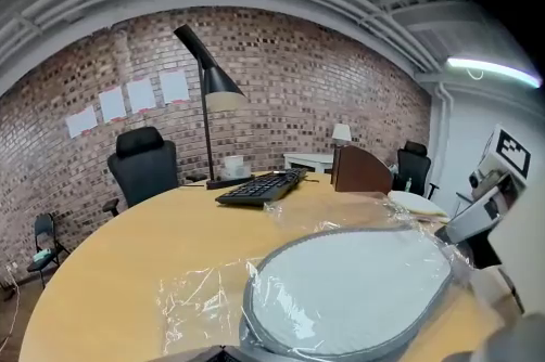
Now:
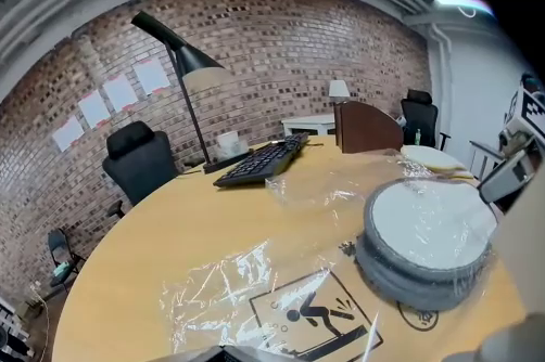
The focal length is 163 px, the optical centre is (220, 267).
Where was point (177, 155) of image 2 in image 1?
[180, 167]
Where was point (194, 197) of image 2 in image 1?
[195, 209]
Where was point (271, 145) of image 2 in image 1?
[272, 175]
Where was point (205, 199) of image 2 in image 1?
[206, 212]
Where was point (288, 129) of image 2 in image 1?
[288, 163]
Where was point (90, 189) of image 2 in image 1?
[89, 181]
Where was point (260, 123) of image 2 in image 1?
[263, 152]
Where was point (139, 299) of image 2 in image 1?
[131, 291]
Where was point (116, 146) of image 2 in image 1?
[125, 146]
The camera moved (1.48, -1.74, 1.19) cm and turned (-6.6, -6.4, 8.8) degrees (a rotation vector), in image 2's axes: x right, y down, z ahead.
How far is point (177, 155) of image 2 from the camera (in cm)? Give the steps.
Same point in image 1: (180, 167)
Lens distortion: too large to triangulate
Depth: about 130.9 cm
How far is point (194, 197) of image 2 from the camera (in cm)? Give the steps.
Same point in image 1: (195, 209)
Lens distortion: small
Without the rotation = (195, 209) rotated by (6.6, 6.4, -8.8) degrees = (202, 191)
Disparity in x = 202 - 194 = 8 px, too small to triangulate
Depth: about 34.4 cm
